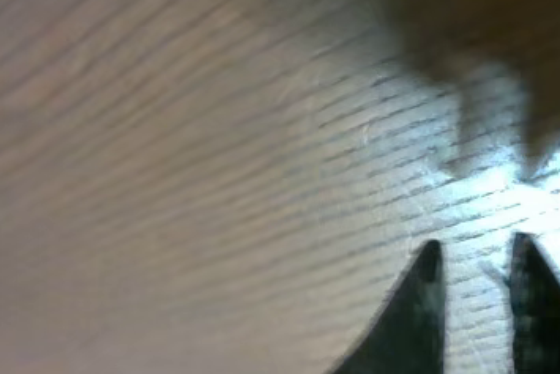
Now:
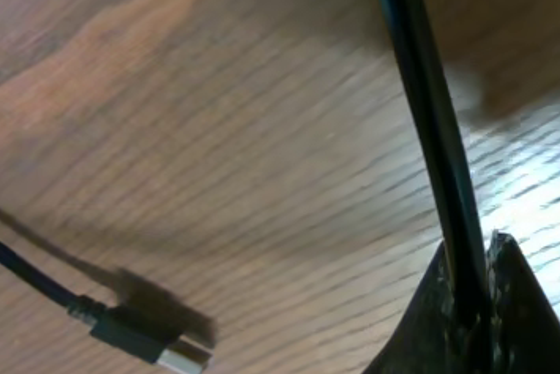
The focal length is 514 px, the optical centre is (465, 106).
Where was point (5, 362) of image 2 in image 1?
[1, 242]
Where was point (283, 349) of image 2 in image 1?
[363, 256]
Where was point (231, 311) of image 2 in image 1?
[302, 203]
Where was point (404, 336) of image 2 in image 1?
on the gripper
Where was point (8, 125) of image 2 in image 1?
out of view
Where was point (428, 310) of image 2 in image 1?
on the gripper
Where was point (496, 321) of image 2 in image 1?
on the gripper
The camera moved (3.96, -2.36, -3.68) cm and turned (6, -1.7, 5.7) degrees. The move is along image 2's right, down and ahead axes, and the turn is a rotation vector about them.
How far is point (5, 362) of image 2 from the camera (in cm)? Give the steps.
Match in image 1: (1, 242)
Lens distortion: small
Corrected for the turn = (1, 242) rotated by (-6, 1.7, -5.7) degrees = (29, 343)
Parallax in x = 29 − 5 = 24 px
Pixels from centre = 29 − 465 = -436 px
Depth = (focal length × move right − pixels from centre × move ahead) ÷ parallax = (514 × 3.96 − (-436) × (-3.68)) ÷ 24 = (2035.44 − 1604.48) ÷ 24 = 430.96 ÷ 24 = 18.0 cm
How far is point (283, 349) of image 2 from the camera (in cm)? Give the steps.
Match in image 1: (363, 256)
Lens distortion: small
Corrected for the turn = (363, 256) rotated by (-6, 1.7, -5.7) degrees = (394, 325)
Parallax in x = 394 − 283 = 111 px
Pixels from centre = 394 − 465 = -71 px
Depth = (focal length × move right − pixels from centre × move ahead) ÷ parallax = (514 × 3.96 − (-71) × (-3.68)) ÷ 111 = (2035.44 − 261.28) ÷ 111 = 1774.16 ÷ 111 = 16.0 cm
